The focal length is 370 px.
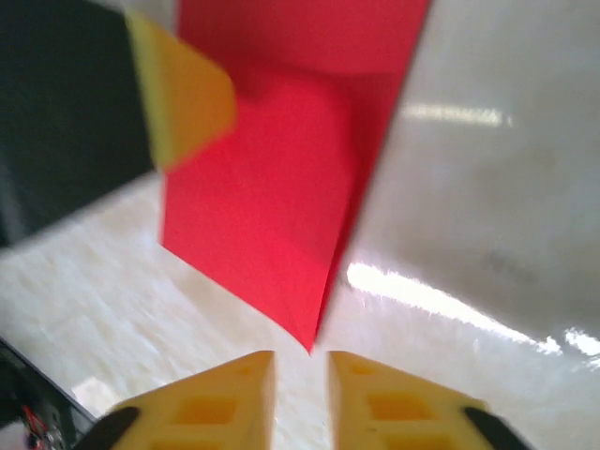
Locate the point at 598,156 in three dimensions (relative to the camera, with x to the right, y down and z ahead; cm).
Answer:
(6.7, -1.6, 8.2)

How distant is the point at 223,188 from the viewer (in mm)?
148

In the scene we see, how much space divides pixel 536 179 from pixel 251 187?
0.299 feet

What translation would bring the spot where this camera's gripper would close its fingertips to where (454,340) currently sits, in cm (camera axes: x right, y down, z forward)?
(4.6, -0.1, 1.8)

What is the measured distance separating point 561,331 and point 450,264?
3.2cm

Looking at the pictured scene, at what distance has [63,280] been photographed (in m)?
0.26

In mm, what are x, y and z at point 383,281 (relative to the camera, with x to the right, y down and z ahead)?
(27, 17, 119)

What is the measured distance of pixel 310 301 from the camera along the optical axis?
138 mm

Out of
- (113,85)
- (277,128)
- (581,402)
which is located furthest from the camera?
(277,128)

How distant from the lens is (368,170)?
0.11 m

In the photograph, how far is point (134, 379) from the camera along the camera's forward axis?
23.2cm

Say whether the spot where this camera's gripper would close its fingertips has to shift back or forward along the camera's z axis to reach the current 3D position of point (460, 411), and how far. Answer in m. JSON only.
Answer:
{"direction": "back", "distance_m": 0.031}

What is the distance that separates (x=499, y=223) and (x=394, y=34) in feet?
0.19

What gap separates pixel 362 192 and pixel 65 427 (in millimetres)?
367

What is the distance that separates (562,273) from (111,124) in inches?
4.38

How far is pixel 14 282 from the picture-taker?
1.018ft

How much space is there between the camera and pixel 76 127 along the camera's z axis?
0.237ft

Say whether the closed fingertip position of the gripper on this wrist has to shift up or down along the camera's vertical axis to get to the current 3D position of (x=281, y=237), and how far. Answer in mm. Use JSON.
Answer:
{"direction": "up", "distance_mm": 32}

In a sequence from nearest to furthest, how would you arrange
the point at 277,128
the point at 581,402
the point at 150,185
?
1. the point at 581,402
2. the point at 277,128
3. the point at 150,185

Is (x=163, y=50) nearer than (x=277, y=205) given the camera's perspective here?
Yes

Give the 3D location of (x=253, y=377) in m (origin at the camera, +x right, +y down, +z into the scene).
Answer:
(-0.010, 0.030, 0.075)

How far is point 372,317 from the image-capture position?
12.5 centimetres

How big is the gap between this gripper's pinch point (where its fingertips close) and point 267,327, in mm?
63

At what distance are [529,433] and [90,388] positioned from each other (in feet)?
0.95

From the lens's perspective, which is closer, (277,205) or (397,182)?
(397,182)

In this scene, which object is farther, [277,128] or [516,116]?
[277,128]

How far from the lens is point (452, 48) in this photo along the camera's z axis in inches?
3.63
